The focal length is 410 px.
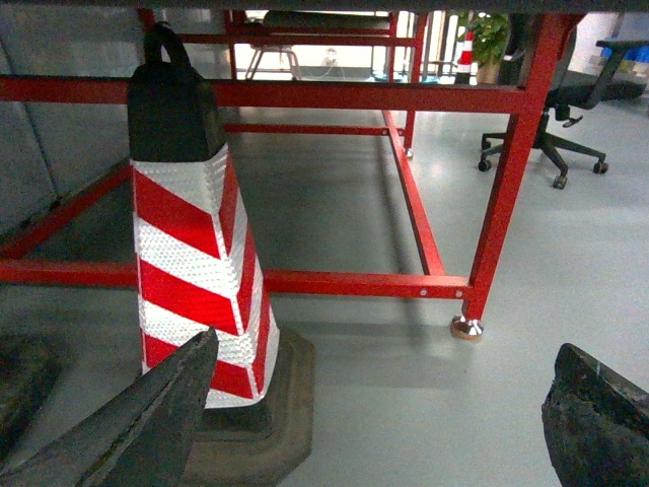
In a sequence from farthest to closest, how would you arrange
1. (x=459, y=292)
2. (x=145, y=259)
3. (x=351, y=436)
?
(x=459, y=292), (x=351, y=436), (x=145, y=259)

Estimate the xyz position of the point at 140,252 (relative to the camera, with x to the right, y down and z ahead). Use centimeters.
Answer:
(-26.5, -0.1, 56.3)

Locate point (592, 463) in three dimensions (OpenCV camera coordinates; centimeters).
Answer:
(5.2, 4.2, 8.1)

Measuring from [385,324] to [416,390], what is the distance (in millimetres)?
210

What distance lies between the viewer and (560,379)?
0.309 feet

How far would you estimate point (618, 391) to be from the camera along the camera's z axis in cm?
7.7

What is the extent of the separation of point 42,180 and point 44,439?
953 millimetres

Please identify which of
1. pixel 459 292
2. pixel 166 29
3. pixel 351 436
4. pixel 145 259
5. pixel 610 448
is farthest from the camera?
pixel 459 292

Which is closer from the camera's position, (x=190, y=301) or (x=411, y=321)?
(x=190, y=301)

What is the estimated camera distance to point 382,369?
898 mm

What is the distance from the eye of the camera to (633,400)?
75 mm

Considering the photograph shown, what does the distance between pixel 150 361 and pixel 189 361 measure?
631 mm

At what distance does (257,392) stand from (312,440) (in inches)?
6.38

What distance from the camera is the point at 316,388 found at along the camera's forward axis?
0.849m

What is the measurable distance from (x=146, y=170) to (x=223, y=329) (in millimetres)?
252

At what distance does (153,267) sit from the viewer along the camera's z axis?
573mm

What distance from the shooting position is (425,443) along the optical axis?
749 millimetres

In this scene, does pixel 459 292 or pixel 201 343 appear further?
pixel 459 292

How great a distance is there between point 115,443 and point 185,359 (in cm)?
2.2

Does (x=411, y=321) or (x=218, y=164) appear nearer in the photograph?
(x=218, y=164)

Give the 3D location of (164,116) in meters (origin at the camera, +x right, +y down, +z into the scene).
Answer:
(-0.204, -0.167, 0.495)

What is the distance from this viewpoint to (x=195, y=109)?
497 mm

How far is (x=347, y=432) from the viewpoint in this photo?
0.764 metres
